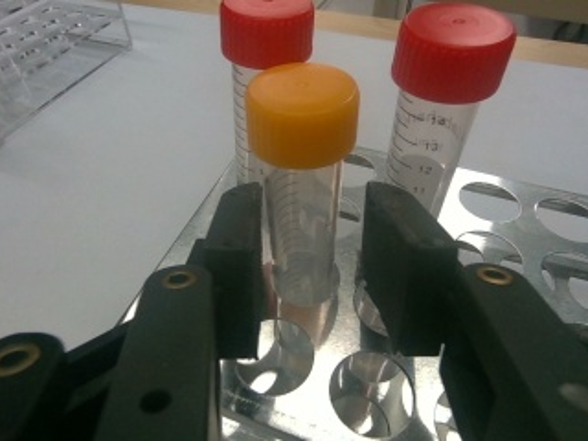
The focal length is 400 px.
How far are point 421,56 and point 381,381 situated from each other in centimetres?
6.7

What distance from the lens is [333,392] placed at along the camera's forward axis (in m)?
0.089

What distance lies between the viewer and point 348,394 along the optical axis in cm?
8.9

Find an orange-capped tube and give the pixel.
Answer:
(304, 173)

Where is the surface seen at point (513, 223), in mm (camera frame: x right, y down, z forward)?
(66, 1, 121)

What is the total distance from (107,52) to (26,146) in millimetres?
126

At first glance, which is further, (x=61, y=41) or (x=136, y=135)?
(x=61, y=41)

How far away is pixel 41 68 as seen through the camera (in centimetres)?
28.3

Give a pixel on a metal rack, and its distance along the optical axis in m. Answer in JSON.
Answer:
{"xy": [537, 239], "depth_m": 0.117}

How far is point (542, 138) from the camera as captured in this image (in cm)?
27.0

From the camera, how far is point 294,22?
0.270ft

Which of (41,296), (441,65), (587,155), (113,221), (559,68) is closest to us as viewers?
(441,65)

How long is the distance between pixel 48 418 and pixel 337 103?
0.059 meters

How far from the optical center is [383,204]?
85 mm

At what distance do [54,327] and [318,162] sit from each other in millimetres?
169

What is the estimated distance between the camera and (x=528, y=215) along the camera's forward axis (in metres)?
0.124

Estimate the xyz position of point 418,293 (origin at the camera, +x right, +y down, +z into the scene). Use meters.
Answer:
(0.023, 0.014, 0.075)

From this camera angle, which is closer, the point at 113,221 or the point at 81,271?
the point at 81,271

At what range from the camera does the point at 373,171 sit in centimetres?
13.2
